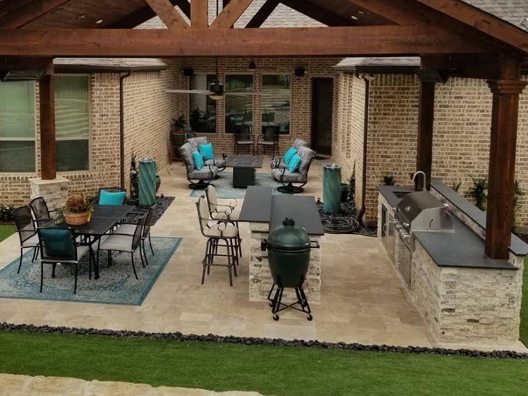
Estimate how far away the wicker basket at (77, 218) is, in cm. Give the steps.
Endpoints: (64, 219), (90, 217)
Real size ≈ 35.5 cm
Apparent size = √((90 - 64)² + (219 - 217)²) = 26 px
Focal length ≈ 560 px
Depth = focal length × real size / apparent size = 560 × 35.5 / 26 = 764.6 cm
